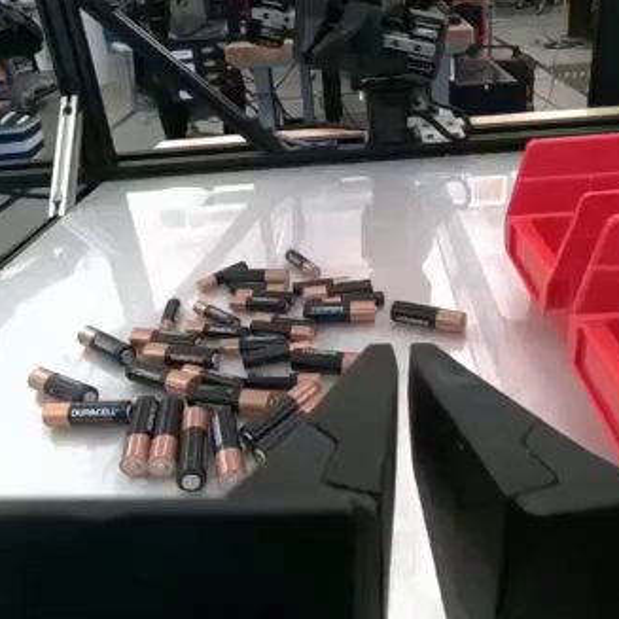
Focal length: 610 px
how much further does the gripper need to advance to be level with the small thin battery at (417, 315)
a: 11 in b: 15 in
a
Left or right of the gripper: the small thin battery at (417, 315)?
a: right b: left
a
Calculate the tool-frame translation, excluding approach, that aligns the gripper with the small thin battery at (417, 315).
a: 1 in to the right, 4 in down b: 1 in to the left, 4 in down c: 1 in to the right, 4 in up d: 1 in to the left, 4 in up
a
